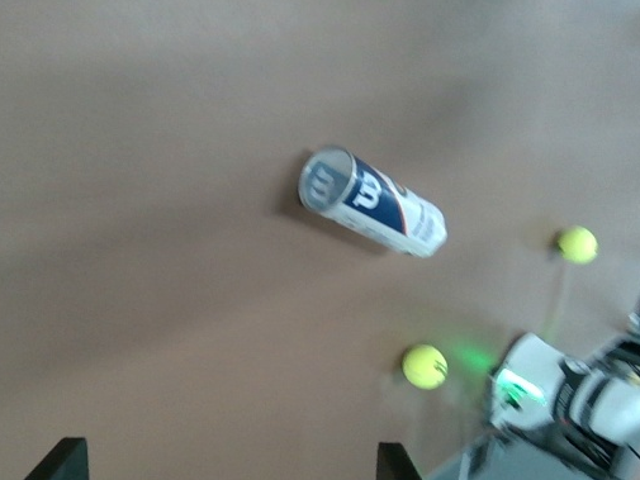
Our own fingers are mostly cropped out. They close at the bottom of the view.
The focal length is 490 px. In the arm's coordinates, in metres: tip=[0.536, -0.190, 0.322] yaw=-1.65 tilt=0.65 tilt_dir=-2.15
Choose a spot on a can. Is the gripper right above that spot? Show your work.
Can: pixel (342, 189)
Spot straight below the gripper: (36, 242)
Offset right in the image ≈ 0.306 m
Offset up in the image ≈ 0.014 m
Image right, in the arm's axes = (cos(yaw), sin(yaw)) = (cos(-1.65), sin(-1.65)) = (-0.079, -0.997)
Image up, in the arm's axes = (-sin(yaw), cos(yaw)) = (0.997, -0.079)
Move = offset right * image right + offset up * image up = 0.306 * (-0.079, -0.997) + 0.014 * (0.997, -0.079) = (-0.010, -0.306) m
New position = tip + move = (0.536, -0.190) + (-0.010, -0.306) = (0.526, -0.496) m
Distance to move = sqrt((-0.010)^2 + (-0.306)^2) = 0.306 m
Lined up (within 0.02 m)? 0.306 >= 0.02, so no
